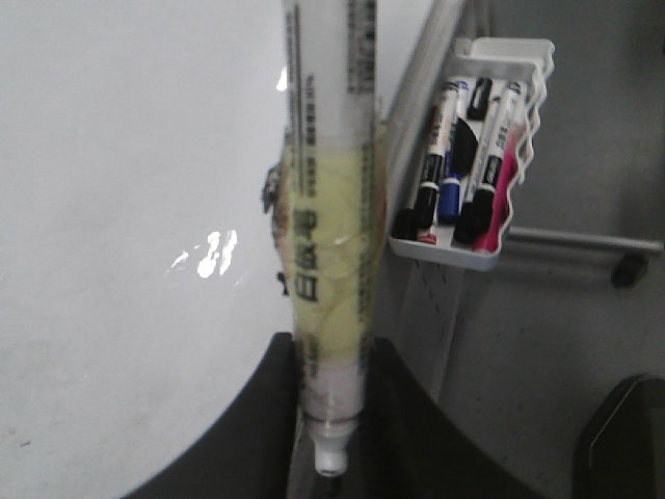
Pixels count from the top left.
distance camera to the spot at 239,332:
7 in
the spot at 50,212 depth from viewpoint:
7 in
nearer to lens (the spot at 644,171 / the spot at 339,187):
the spot at 339,187
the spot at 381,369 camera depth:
4 in
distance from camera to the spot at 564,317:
39 in
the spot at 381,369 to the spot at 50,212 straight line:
5 in
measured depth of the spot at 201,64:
8 in
